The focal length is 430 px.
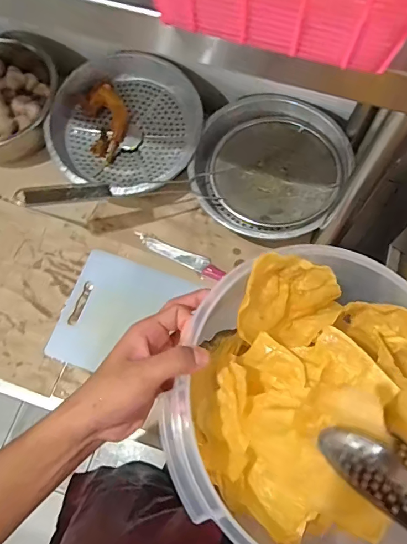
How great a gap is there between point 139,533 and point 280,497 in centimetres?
23.4

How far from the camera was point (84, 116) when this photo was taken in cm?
76.5

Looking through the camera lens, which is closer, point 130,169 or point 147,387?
point 147,387

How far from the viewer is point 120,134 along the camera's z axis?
2.524ft

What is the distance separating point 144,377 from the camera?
335 mm

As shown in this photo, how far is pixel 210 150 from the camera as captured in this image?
2.421 ft

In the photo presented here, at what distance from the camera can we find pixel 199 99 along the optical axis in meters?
0.712

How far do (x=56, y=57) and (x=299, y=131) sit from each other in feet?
1.440

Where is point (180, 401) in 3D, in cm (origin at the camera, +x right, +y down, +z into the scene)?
(-1.8, 10.4, 34.6)

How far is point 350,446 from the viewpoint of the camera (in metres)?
0.284

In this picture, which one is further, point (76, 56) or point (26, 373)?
point (76, 56)

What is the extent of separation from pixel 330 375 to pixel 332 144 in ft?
1.553

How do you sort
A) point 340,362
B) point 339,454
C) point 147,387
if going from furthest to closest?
point 340,362 > point 147,387 > point 339,454

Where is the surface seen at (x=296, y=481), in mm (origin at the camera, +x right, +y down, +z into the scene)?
(70, 157, 322)

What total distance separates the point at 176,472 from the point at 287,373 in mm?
122

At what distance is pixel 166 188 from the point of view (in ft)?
2.296

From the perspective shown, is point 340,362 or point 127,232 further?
point 127,232

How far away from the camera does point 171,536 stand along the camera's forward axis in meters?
0.506

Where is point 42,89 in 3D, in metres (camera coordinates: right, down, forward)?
(-0.308, -0.348, 0.821)

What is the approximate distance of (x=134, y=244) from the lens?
2.447 ft

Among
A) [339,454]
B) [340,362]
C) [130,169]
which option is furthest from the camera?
[130,169]

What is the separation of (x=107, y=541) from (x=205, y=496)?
9.17 inches
